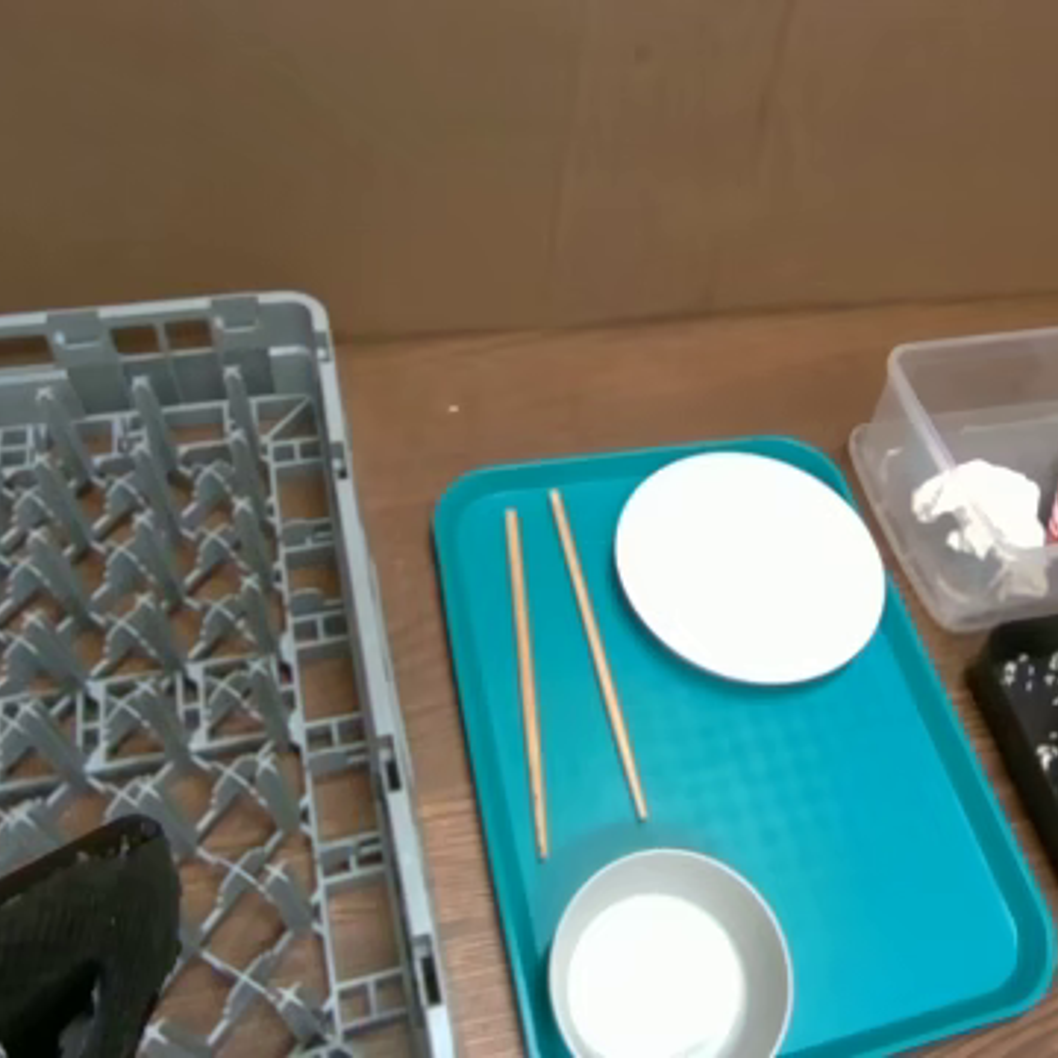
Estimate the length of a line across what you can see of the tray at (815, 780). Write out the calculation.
Physical span ~ 30.1 cm
Opposite edges: (480, 798), (951, 711)
Apparent span = sqrt((951 - 480)**2 + (798 - 711)**2) = 479 px
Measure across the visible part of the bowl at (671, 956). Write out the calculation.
Physical span ~ 12.0 cm
Opposite edges: (551, 953), (789, 953)
Apparent span = 789 - 551 = 238 px
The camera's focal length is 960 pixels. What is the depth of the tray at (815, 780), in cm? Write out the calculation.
Distance = focal length * physical span / apparent span = 960 * 30.1 / 479 = 60.3 cm
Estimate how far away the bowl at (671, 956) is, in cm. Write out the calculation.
Distance = focal length * physical span / apparent span = 960 * 12.0 / 238 = 48.4 cm
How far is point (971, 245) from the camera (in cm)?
83.5
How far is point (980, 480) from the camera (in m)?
0.69
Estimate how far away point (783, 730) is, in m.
0.60
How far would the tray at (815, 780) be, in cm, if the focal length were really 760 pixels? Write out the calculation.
Distance = focal length * physical span / apparent span = 760 * 30.1 / 479 = 47.8 cm
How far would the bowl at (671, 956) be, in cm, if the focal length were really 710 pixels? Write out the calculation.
Distance = focal length * physical span / apparent span = 710 * 12.0 / 238 = 35.8 cm
